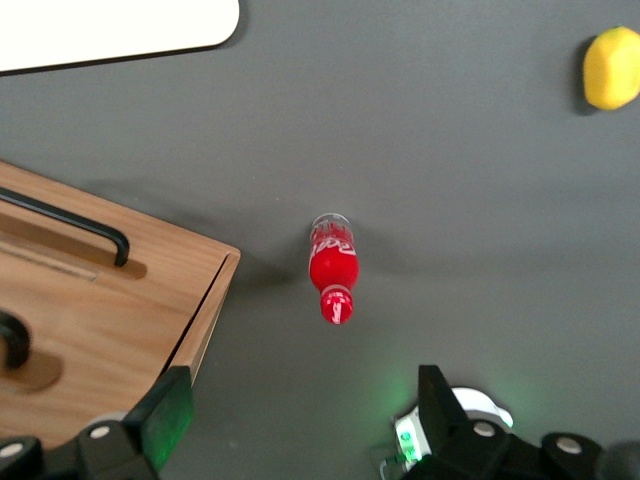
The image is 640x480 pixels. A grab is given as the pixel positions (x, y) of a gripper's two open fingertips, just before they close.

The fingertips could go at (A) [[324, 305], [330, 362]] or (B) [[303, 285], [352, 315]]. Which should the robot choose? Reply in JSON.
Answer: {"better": "B", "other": "finger_hits_object"}

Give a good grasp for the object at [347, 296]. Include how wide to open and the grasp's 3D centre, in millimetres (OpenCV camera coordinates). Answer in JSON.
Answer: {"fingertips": [[309, 292], [361, 294]], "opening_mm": 48, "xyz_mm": [10, 49, 354]}

